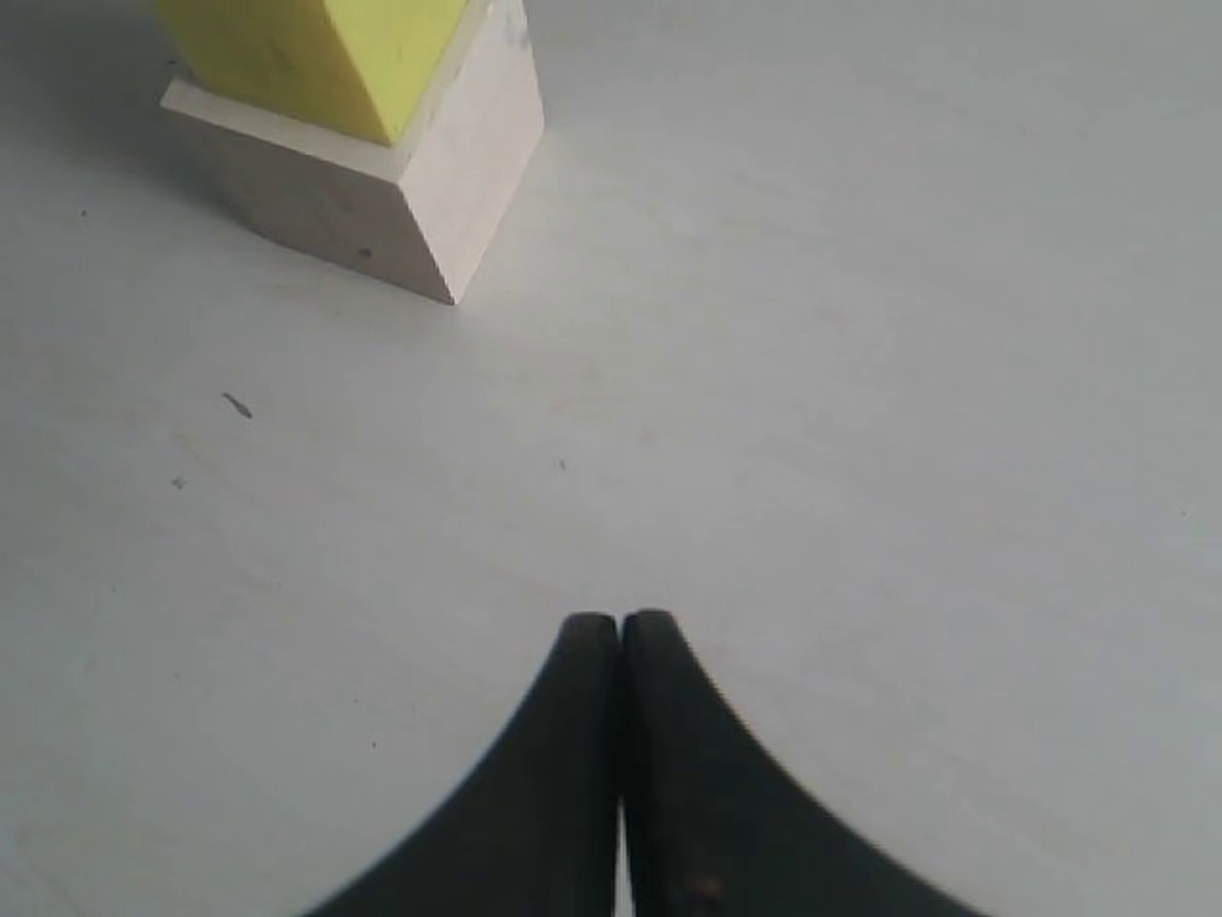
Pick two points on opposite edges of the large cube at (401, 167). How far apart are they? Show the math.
True span ≈ 11.2 cm
Edges: (238, 211), (541, 130)
Span in the image = √((541 - 238)² + (211 - 130)²) = 314 px
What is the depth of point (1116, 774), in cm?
27.9
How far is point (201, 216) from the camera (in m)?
0.358
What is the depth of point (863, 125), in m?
0.354
